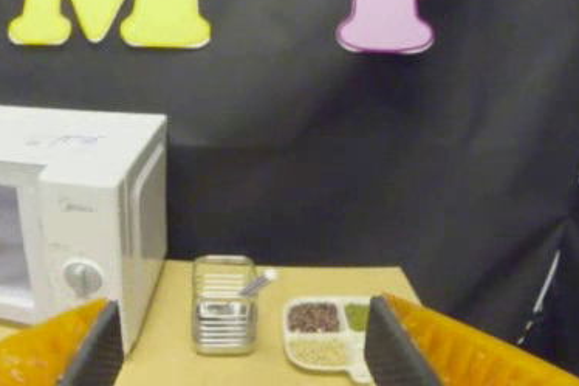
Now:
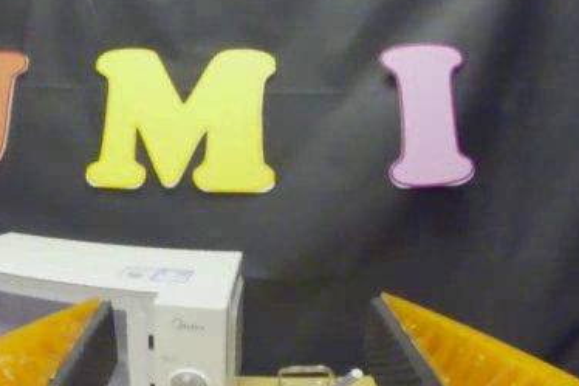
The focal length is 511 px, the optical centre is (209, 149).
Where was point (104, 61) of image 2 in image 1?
out of view
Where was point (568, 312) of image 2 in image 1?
[526, 215]
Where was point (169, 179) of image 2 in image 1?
[95, 32]
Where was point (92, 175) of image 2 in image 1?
[14, 32]
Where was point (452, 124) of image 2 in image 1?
out of view
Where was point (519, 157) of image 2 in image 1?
[485, 32]
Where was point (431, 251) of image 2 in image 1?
[381, 126]
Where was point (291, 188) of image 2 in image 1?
[228, 44]
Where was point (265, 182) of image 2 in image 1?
[199, 36]
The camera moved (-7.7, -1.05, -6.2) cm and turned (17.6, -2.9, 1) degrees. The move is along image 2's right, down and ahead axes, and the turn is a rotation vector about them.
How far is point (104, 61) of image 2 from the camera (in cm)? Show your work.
Match in image 1: out of view, so can't triangulate
Depth by eye ≈ 97.3 cm
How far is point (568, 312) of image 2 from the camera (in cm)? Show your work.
Match in image 1: (526, 215)
Lens distortion: too large to triangulate
Depth by eye ≈ 78.6 cm
